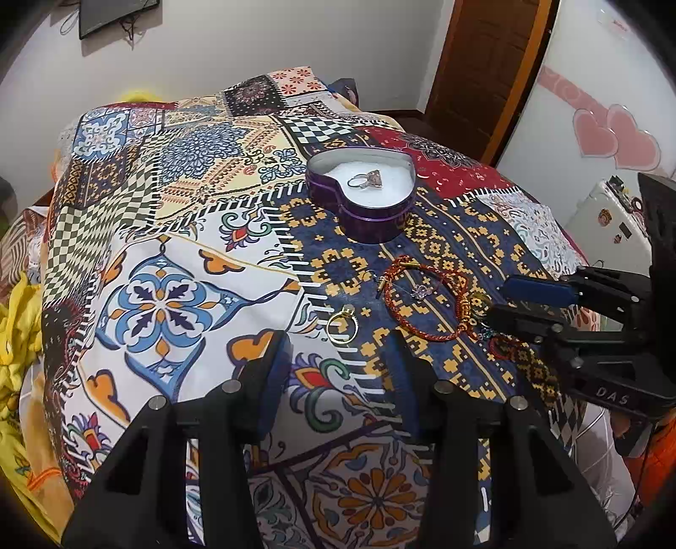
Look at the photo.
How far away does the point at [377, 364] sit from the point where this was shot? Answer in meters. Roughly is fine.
0.14 m, roughly.
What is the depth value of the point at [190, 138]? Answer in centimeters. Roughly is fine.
It's roughly 27 cm from the lens.
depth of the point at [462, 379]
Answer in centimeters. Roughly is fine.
It's 13 cm away.
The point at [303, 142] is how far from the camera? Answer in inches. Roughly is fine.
Its depth is about 11 in.
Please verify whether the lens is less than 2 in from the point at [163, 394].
No.
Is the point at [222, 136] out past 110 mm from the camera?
Yes.
